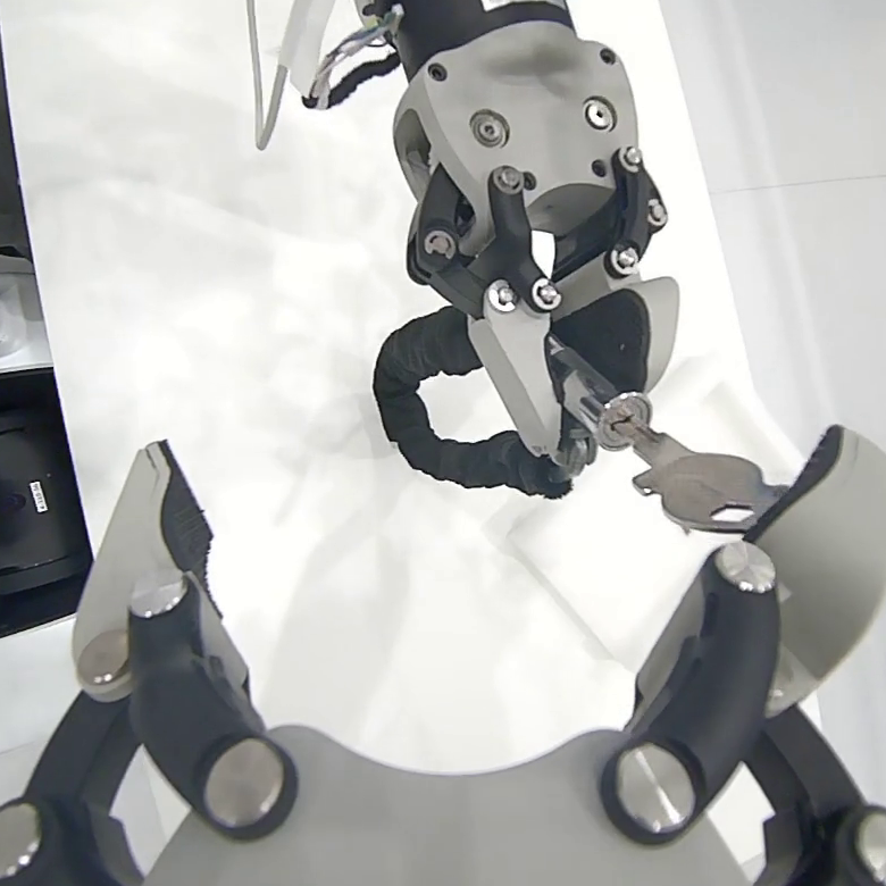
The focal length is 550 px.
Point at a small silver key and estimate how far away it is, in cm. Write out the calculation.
Position in the image: (699, 485)
Opposite edges: (679, 525), (704, 453)
Size in pixels = √((704 − 679)² + (525 − 453)²) = 76 px
Physical size ≈ 1.8 cm
Distance from the camera = focal length × physical size / size in pixels = 550 × 1.8 / 76 = 13.0 cm
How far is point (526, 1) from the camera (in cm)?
15.9
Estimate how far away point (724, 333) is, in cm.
52.9
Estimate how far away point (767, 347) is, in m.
1.271
